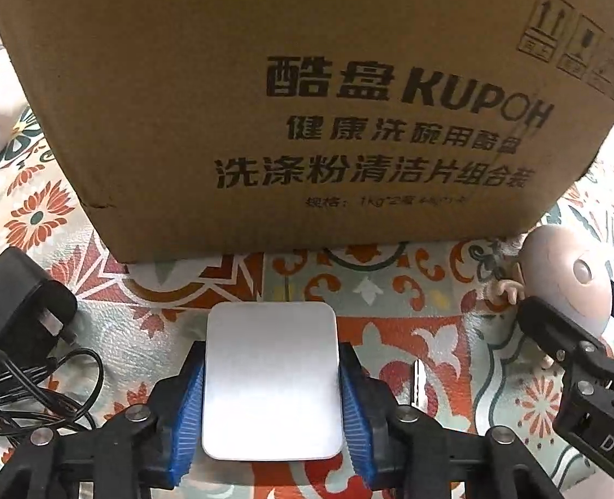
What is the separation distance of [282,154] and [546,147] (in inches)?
4.32

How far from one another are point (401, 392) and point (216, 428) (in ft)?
0.244

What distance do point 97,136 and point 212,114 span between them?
0.113 ft

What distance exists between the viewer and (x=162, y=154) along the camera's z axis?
0.091m

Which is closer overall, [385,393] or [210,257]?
[385,393]

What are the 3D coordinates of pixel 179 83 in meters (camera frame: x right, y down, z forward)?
(-0.031, -0.043, 0.073)

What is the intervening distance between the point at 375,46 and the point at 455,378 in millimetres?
128

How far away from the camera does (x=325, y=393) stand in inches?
3.85

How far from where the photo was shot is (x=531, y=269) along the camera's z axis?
135 millimetres

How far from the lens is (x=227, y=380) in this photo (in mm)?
96

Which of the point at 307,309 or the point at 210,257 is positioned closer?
the point at 307,309

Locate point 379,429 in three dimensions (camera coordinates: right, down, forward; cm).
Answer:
(1.8, 4.2, 7.0)

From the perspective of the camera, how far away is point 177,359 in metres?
0.120

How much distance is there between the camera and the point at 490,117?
9.6cm

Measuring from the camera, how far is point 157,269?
0.140 meters

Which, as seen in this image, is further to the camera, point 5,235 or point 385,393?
point 5,235

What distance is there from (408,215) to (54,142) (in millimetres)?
136

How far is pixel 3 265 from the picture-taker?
0.334 feet

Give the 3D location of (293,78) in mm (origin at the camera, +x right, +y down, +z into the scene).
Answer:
(-3, -44, 78)

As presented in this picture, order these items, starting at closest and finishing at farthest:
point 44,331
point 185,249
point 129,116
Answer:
point 129,116 < point 44,331 < point 185,249

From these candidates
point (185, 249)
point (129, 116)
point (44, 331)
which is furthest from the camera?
point (185, 249)

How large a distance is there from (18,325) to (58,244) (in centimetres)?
6.4

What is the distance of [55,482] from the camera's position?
0.137 feet
